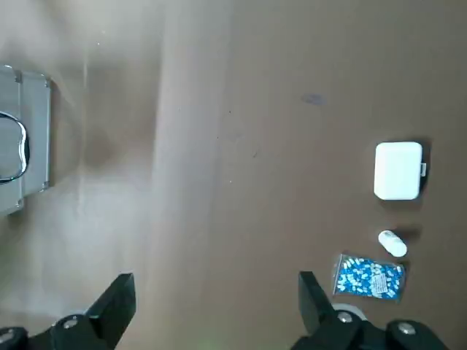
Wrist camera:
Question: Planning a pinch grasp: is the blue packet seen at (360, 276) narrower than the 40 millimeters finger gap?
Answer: Nope.

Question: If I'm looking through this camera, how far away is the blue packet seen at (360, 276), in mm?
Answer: 591 millimeters.

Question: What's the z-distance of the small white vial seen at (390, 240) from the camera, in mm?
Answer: 544 millimeters.

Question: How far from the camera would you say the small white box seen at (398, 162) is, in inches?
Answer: 20.2 inches.

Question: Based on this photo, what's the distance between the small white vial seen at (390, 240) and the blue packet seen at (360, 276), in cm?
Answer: 10.4 centimeters.

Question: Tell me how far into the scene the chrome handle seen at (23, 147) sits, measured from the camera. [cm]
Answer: 46.5 centimeters.

